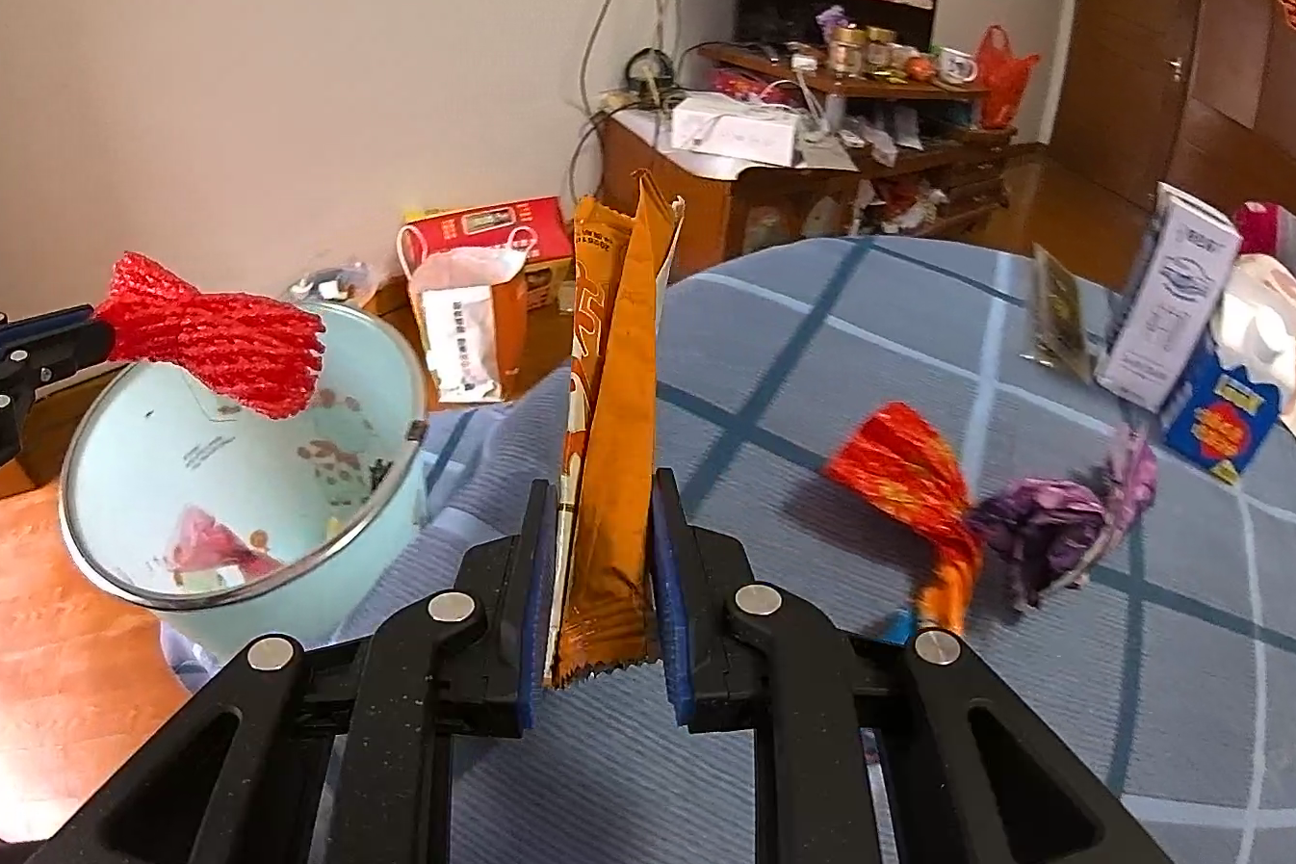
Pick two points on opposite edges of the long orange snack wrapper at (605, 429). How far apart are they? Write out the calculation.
Physical size ≈ 1.7 cm
Opposite edges: (567, 426), (653, 433)
Size in the image = sqrt((653 - 567)^2 + (433 - 426)^2) = 86 px
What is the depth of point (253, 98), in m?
1.012
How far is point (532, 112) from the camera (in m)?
1.343
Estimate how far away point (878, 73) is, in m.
1.220
